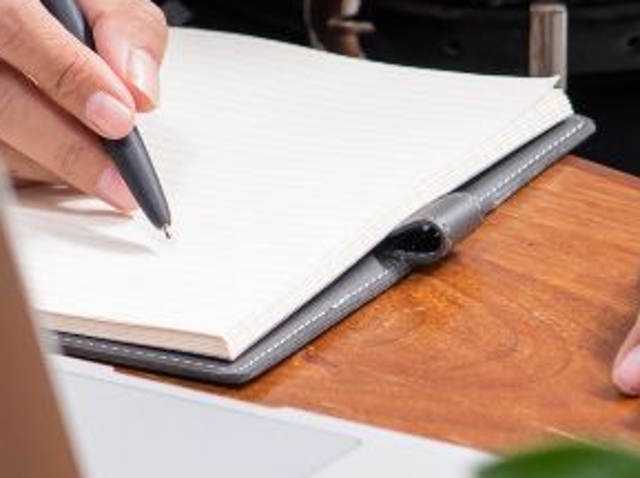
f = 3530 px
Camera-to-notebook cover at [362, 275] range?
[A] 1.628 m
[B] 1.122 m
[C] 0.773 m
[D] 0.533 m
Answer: B
